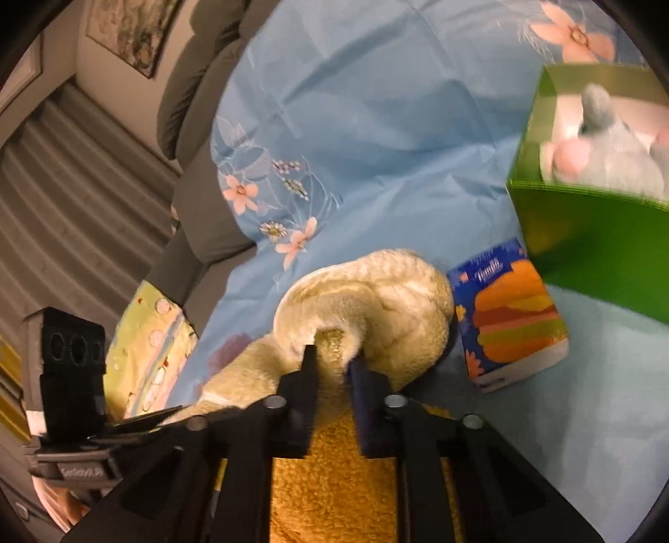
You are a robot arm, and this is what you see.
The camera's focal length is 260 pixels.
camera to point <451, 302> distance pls 0.130m
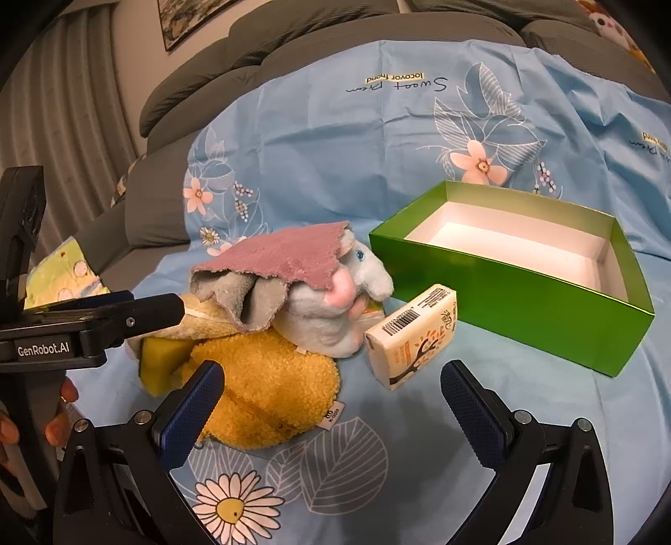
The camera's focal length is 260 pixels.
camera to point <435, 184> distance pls 0.342m
